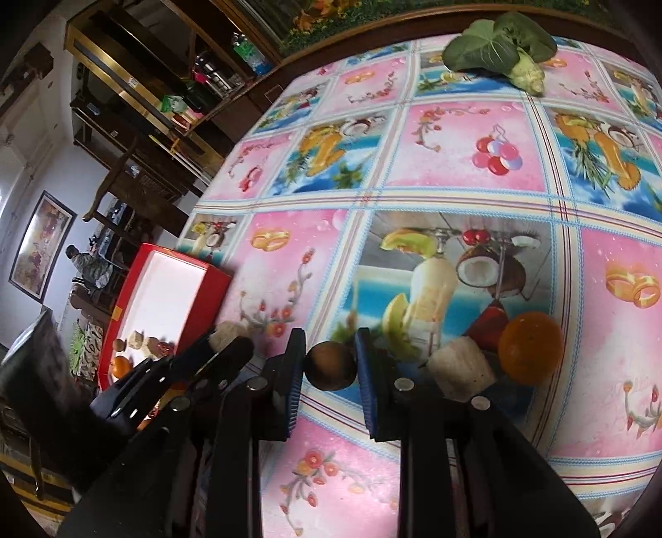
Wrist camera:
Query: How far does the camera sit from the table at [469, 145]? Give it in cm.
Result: 15.9cm
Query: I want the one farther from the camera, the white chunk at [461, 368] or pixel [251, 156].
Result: pixel [251, 156]
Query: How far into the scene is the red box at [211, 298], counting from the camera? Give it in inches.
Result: 8.5in
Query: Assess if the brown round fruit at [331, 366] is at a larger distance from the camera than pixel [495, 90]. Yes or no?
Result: no
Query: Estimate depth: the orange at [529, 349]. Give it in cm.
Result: 7.5cm
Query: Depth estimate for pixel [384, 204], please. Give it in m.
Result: 0.176m
